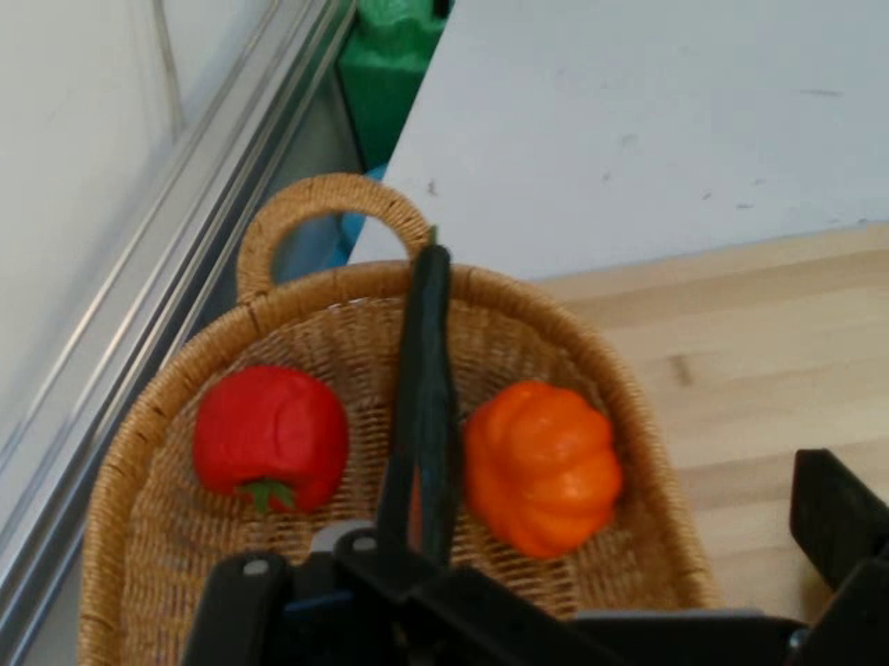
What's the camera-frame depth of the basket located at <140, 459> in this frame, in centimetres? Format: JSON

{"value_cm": 40.8}

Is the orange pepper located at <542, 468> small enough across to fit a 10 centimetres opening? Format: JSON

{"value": true}

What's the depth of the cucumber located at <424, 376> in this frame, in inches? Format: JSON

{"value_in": 15.6}

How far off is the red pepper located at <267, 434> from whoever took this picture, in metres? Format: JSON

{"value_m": 0.396}

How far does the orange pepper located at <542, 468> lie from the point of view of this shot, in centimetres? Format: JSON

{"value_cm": 36.6}

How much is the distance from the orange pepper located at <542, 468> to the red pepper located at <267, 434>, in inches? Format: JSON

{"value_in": 5.1}

